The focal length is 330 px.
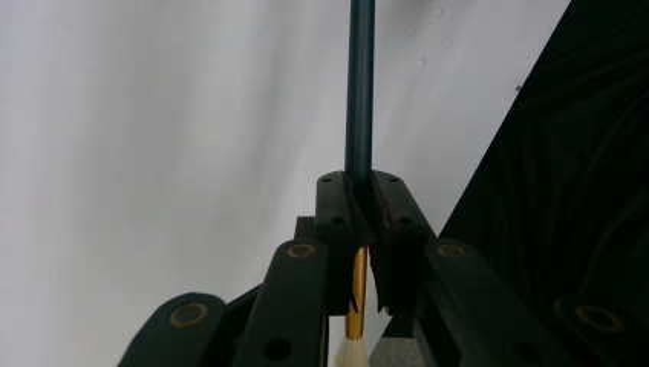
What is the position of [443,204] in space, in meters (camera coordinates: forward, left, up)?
(0.188, -0.067, -0.012)

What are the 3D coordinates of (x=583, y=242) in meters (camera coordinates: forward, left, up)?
(0.248, -0.195, -0.044)

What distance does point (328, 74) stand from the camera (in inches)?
6.12

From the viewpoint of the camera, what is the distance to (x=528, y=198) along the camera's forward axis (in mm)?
261

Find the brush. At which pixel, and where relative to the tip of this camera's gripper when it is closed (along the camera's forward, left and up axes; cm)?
[360, 92], offset (-2.9, 0.1, 3.1)

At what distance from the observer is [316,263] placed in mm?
67

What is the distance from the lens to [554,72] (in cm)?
23.1

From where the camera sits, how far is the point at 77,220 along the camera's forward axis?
168 mm

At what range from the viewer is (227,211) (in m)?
0.18

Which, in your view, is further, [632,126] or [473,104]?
[632,126]

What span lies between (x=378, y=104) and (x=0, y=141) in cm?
17.5

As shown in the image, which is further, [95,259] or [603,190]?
[603,190]

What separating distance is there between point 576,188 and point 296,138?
0.22 metres

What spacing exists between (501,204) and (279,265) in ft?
0.84

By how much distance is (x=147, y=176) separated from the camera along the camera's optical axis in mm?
164

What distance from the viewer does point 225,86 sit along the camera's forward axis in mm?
152

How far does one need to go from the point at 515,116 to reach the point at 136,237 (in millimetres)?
264

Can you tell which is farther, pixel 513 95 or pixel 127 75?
pixel 513 95
